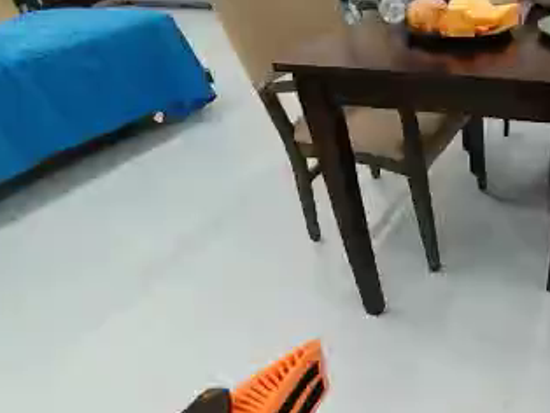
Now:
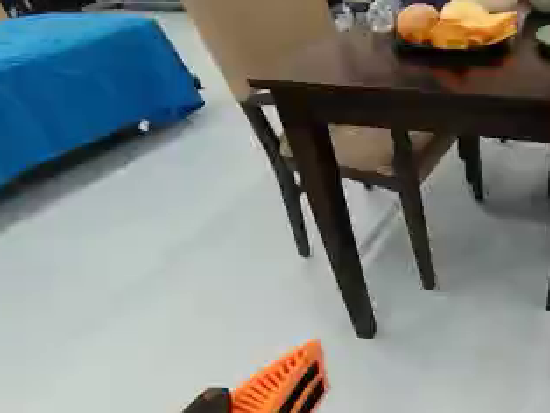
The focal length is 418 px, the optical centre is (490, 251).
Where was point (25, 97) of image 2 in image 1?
[46, 87]
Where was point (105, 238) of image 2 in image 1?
[124, 223]
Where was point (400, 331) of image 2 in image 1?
[407, 310]
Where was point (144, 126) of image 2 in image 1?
[159, 118]
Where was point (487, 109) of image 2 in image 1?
[492, 91]
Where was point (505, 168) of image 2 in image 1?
[507, 159]
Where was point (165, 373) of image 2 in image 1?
[185, 346]
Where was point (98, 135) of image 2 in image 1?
[115, 126]
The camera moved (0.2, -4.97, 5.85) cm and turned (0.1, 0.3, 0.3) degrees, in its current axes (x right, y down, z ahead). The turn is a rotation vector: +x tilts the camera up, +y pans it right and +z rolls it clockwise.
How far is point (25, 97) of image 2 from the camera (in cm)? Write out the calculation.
Same point in image 1: (46, 87)
Lens distortion: too large to triangulate
Depth by eye ≈ 154.0 cm
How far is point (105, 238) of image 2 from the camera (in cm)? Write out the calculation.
Same point in image 1: (124, 223)
Lens distortion: small
Without the rotation = (124, 223) rotated by (-0.1, -0.3, -0.3) degrees = (120, 226)
Shift in x = 120 - 105 = 15 px
Pixels from centre = 120 - 490 = -370 px
Depth = (focal length * move right - pixels from centre * move ahead) / shift = (418 * 0.2 - (-370) * 5.85) / 15 = (83.6 - (-2164.5)) / 15 = 2248.1 / 15 = 149.9 cm
